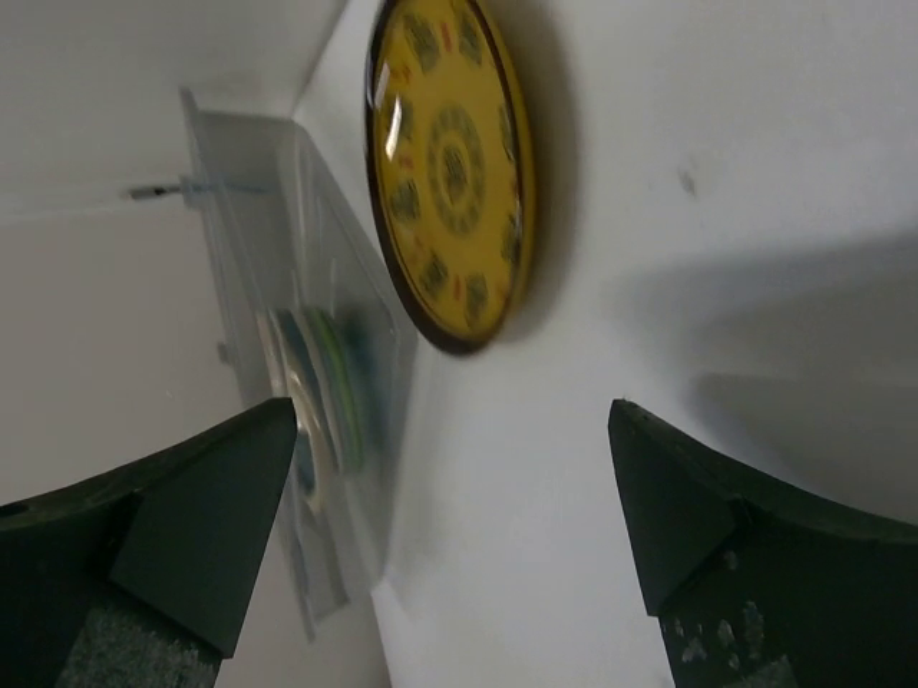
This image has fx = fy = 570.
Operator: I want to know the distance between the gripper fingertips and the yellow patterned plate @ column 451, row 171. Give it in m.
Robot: 0.131 metres
